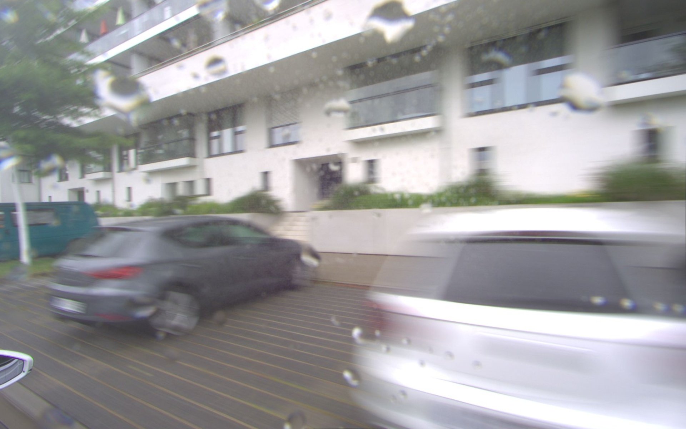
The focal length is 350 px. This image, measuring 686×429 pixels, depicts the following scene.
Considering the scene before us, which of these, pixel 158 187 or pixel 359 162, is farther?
pixel 158 187

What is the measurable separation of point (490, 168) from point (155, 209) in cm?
1417

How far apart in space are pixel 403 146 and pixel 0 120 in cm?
1120

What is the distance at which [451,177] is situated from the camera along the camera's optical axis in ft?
38.3

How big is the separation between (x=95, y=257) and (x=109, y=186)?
2405cm

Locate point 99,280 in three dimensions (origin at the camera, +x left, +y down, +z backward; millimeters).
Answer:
(2718, 630, -3905)

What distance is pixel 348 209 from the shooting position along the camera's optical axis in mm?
10895

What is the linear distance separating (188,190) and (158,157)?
9.71ft

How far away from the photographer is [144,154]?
67.7 feet

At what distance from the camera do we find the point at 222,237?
5061 mm

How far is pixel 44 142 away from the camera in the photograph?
916 cm

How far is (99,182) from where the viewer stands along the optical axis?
80.4 feet

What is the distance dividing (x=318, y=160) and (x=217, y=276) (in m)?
11.8

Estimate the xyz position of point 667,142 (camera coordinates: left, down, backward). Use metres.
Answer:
(-8.26, -1.91, -8.93)

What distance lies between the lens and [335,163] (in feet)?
55.7

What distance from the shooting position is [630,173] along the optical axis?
7.60m

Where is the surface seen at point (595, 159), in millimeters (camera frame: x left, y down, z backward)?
(-6920, -1624, -9622)

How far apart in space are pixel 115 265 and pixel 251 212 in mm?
9532

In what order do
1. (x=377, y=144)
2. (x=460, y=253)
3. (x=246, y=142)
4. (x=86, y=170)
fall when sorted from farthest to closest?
1. (x=86, y=170)
2. (x=246, y=142)
3. (x=377, y=144)
4. (x=460, y=253)

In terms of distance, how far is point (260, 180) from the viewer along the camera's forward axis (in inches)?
643

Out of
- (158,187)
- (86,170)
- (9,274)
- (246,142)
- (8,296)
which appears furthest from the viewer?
(86,170)

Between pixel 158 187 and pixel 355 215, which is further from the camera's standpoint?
pixel 158 187

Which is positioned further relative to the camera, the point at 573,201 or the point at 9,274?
the point at 9,274
